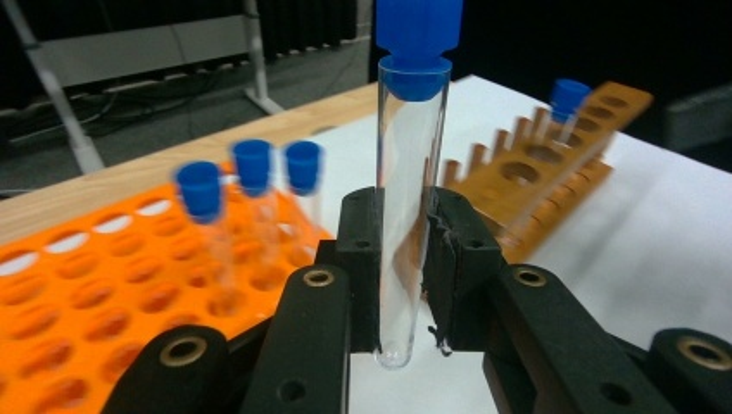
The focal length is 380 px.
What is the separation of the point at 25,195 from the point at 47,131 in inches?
62.35

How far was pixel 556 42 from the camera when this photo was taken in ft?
3.00

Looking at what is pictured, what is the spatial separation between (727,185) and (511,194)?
0.33 meters

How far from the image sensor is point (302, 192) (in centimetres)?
16.0

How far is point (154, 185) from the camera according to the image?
34.8 cm

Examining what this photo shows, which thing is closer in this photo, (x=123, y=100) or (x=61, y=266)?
(x=61, y=266)

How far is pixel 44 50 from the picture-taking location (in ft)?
4.02

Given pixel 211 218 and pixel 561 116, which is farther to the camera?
pixel 561 116

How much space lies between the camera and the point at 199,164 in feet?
0.44

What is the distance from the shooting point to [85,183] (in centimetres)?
34.3

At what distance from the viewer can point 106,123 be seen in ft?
5.23

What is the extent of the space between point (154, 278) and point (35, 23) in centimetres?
178.0

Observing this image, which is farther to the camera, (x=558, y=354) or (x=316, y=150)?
(x=316, y=150)

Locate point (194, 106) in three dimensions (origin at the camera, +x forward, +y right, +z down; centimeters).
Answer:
(176.1, -81.0, -48.0)

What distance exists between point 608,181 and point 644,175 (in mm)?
48

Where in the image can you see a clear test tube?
(411, 173)

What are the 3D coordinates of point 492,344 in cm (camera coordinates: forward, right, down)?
(7.7, 2.6, 2.8)

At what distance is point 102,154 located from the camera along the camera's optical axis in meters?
1.43
